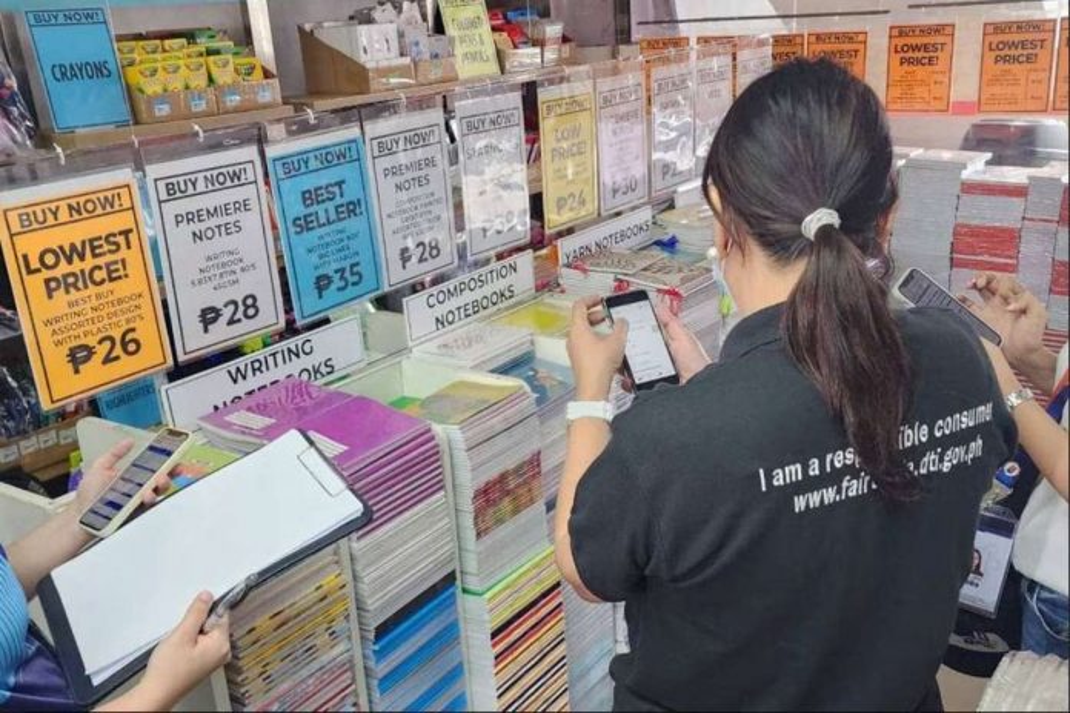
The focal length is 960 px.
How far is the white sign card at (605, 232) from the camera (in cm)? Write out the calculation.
Endpoints: (557, 256), (653, 221)
Physical size ≈ 27.2 cm
Size in the image = √((653 - 557)² + (256 - 221)²) = 102 px
Distance = focal length × physical size / size in the image = 960 × 27.2 / 102 = 256.0 cm
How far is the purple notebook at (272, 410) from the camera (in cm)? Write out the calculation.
Endpoints: (199, 427), (345, 394)
Physical size ≈ 26.5 cm
Size in the image = √((345 - 199)² + (427 - 394)²) = 150 px
Distance = focal length × physical size / size in the image = 960 × 26.5 / 150 = 169.6 cm
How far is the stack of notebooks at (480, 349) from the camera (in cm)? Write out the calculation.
Endpoints: (414, 347), (534, 346)
Physical size ≈ 25.7 cm
Size in the image = √((534 - 414)² + (347 - 346)²) = 120 px
Distance = focal length × physical size / size in the image = 960 × 25.7 / 120 = 205.6 cm
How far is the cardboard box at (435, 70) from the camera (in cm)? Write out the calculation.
Endpoints: (414, 73), (455, 68)
Physical size ≈ 12.9 cm
Size in the image = √((455 - 414)² + (73 - 68)²) = 41 px
Distance = focal length × physical size / size in the image = 960 × 12.9 / 41 = 302.0 cm
